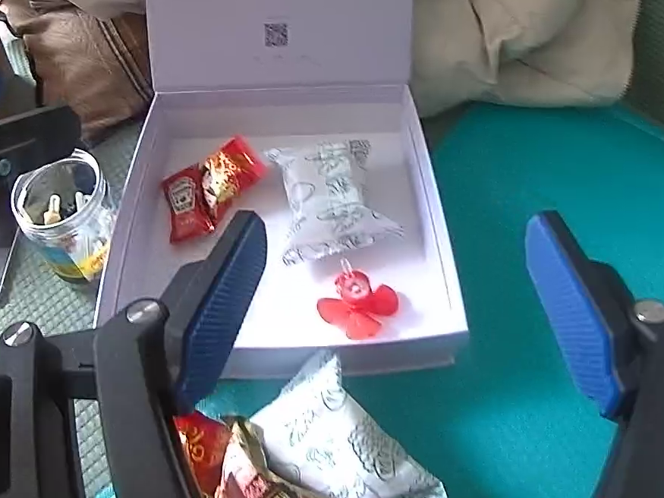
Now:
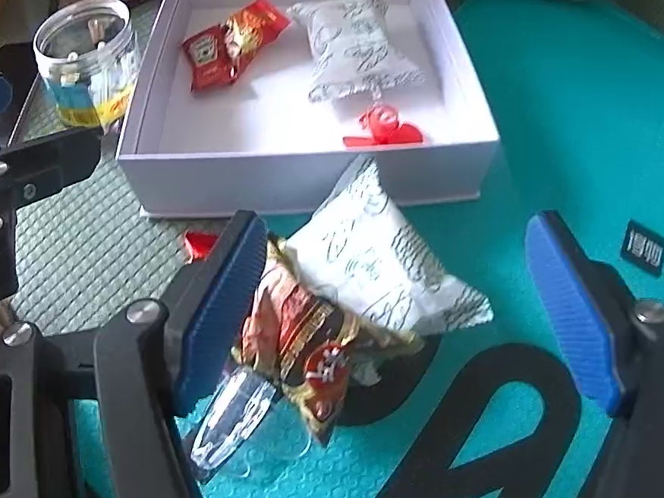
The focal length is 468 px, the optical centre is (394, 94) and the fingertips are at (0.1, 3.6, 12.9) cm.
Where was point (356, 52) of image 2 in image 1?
[329, 215]
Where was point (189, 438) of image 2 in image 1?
out of view
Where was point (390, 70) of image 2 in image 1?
[366, 229]
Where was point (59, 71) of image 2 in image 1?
[38, 235]
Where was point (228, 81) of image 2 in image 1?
[205, 233]
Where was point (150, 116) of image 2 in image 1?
[128, 275]
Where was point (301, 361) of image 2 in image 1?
out of view
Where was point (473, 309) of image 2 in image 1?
[428, 491]
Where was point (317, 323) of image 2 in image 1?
out of view
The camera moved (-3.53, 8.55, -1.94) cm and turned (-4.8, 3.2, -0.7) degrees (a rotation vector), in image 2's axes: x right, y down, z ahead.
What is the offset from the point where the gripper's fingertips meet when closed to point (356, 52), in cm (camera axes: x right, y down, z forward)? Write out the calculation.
Same point in image 1: (329, 215)
Lens distortion: small
Without the rotation = (329, 215) rotated by (4.8, -3.2, 0.7) degrees = (302, 174)
Disparity in y = 174 - 52 = 122 px
Pixels from centre = 174 - 94 = 80 px
Depth = (focal length × move down - pixels from centre × move ahead) / disparity = (468 × 8.55 - 80 × (-1.94)) / 122 = (4001.4 - (-155.2)) / 122 = 4156.6 / 122 = 34.1 cm
Right of the camera = (x - centre x) × depth / focal length = (356 - 394) × 34.1 / 468 = -2.8 cm
Down from the camera = (y - centre y) × depth / focal length = (52 - 94) × 34.1 / 468 = -3.1 cm
From the fingertips = (right, down, depth) - fingertips = (-2.8, -3.1, 34.1) - (0.1, 3.6, 12.9) = (-2.9, -6.7, 21.2) cm
Would the fingertips close on that exact spot? no
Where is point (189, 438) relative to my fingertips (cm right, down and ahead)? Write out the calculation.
Same point in image 1: out of view, so can't triangulate
Depth ≈ 17.3 cm
Right of the camera ≈ -10.5 cm
Down from the camera ≈ 17.5 cm
From the fingertips = (right, down, depth) - fingertips = (-10.5, 17.5, 17.3) - (0.1, 3.6, 12.9) = (-10.6, 13.9, 4.4) cm
Would the fingertips close on that exact spot? no
